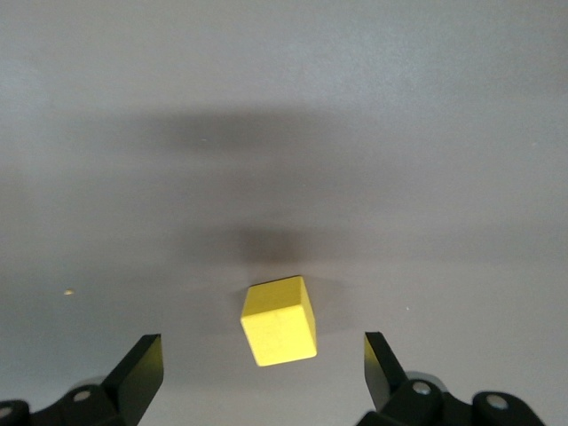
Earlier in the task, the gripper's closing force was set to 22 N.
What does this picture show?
A yellow block sits on a smooth grey surface, with a black gripper's fingers at the lower edge of the view.

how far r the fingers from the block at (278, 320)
about 99 millimetres

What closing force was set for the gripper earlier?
22 N

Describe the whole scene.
A yellow block rests on a plain grey surface with soft dark shadows or reflections beyond it. Two black gripper fingers with visible fasteners reach in from the bottom left and bottom right. A tiny orange-yellow speck lies on the surface toward the left.

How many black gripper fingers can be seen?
Two

